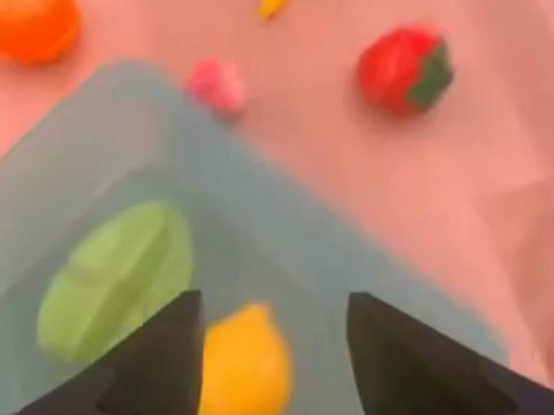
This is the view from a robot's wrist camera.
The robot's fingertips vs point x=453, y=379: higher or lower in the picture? higher
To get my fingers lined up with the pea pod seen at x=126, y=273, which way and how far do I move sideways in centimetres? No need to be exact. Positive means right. -5
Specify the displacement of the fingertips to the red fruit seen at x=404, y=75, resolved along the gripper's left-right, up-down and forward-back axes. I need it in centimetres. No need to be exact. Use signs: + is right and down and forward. [+7, -4, +15]
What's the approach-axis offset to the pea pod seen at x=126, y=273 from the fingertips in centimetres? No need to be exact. 7
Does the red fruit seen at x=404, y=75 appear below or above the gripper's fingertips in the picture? above
